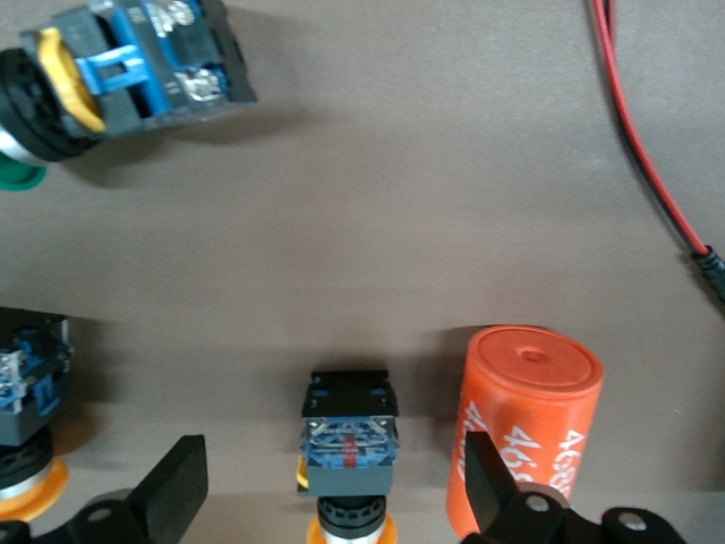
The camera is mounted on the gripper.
In this image, the depth of the spot at (399, 27) is roughly 0.134 m.
The camera is separated from the spot at (511, 65) by 0.139 m.
The depth offset of the spot at (233, 336) relative to the spot at (71, 22) is 0.069 m.
Measured from the camera, the orange cylinder at (521, 435) is 0.144 m away.
The spot at (136, 24) lies at a distance from the spot at (511, 65) of about 0.107 m.
